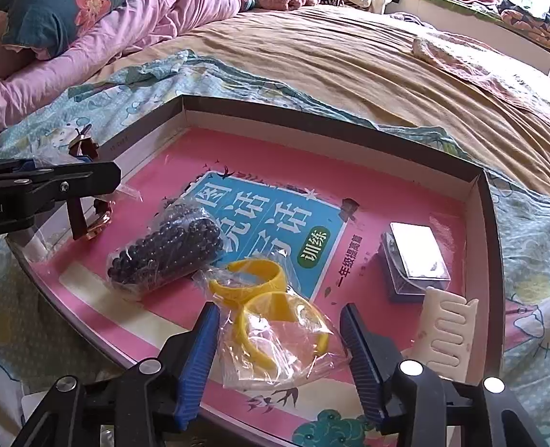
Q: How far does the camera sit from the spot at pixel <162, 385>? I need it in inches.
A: 2.7 inches.
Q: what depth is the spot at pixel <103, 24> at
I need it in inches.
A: 19.6 inches.
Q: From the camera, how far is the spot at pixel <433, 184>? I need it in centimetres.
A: 22.2 centimetres.
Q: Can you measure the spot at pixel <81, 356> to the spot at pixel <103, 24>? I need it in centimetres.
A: 73.3 centimetres.
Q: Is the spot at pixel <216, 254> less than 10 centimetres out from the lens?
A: No.
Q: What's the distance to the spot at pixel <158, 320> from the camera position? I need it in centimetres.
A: 15.1 centimetres.
